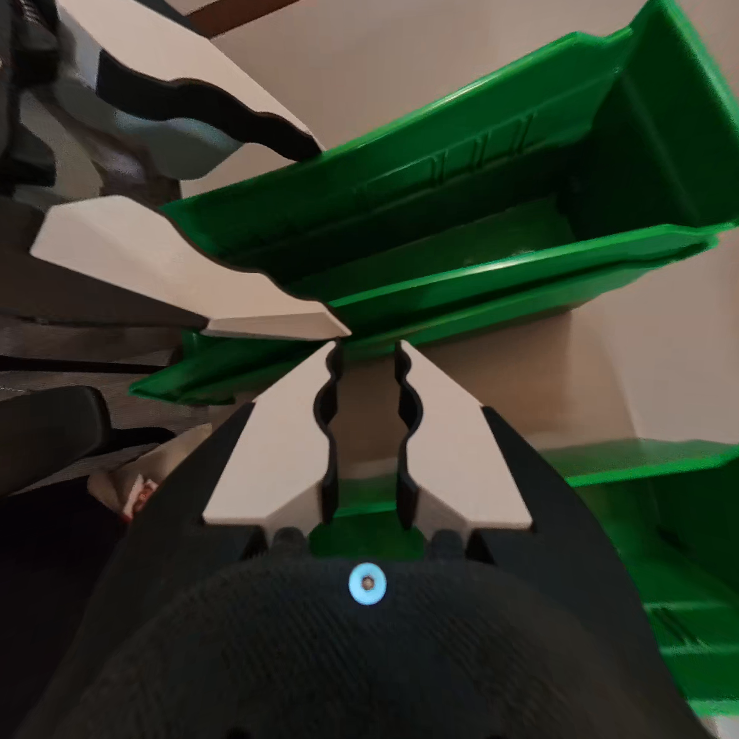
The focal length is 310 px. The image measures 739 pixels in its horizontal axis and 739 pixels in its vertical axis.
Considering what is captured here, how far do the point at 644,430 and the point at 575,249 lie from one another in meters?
0.19

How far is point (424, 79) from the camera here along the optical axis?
27.6 centimetres

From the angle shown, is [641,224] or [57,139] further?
[641,224]

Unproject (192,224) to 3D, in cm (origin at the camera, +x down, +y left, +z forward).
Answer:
(-8.2, 10.0, 17.6)

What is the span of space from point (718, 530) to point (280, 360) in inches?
10.47

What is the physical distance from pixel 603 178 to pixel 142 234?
22.8 cm

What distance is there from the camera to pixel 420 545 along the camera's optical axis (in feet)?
0.84

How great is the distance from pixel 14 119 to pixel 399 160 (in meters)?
0.14

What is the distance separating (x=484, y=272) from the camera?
0.408ft

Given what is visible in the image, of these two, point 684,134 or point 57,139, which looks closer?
point 57,139

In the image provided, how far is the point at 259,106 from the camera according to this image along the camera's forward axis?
12.1 centimetres

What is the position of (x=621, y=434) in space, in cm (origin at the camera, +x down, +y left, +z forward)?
(4.9, -18.9, 23.2)

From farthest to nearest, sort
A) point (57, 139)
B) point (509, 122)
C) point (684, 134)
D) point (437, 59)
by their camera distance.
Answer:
point (437, 59)
point (509, 122)
point (684, 134)
point (57, 139)

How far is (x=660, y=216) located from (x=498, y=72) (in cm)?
10.2

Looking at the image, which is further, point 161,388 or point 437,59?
point 437,59

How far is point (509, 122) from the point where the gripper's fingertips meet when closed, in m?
0.13

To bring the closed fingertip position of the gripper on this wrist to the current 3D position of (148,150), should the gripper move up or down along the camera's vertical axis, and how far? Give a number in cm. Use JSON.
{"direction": "up", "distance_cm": 7.7}

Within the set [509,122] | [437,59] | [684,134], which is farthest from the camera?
[437,59]

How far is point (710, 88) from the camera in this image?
0.12 metres

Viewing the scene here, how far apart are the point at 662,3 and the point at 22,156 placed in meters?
0.23

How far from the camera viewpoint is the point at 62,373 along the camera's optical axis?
4.191 ft

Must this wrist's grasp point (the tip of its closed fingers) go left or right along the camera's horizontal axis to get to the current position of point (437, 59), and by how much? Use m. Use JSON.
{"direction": "right", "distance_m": 0.060}

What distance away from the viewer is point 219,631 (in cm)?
4.5

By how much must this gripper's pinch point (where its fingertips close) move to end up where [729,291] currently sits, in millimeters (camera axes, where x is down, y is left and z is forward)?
(-42, -259, 70)

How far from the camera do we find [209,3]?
31.4 centimetres

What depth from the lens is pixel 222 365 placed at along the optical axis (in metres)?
0.16

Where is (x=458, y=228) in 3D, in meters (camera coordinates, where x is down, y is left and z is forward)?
(-0.107, -0.068, 0.235)
